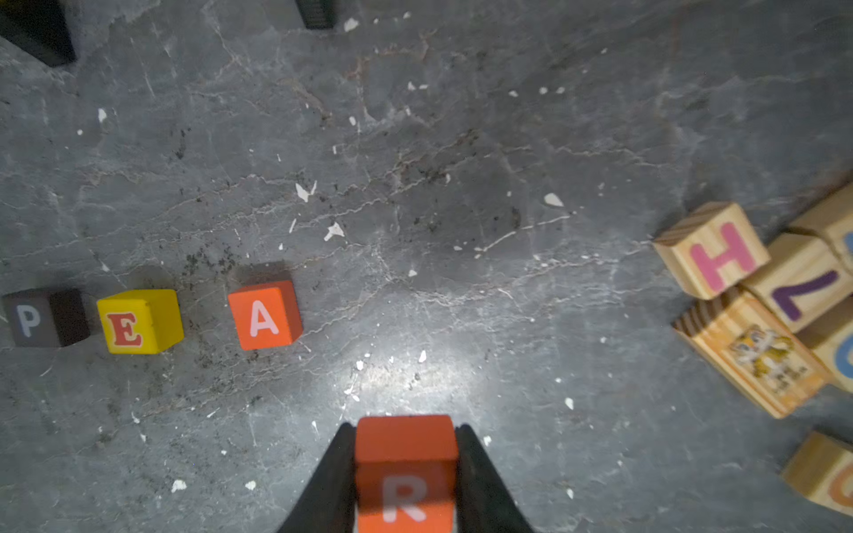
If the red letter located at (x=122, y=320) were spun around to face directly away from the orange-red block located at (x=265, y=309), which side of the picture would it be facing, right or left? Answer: left
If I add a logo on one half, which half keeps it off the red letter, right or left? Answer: right
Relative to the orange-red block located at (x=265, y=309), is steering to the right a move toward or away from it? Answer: away from
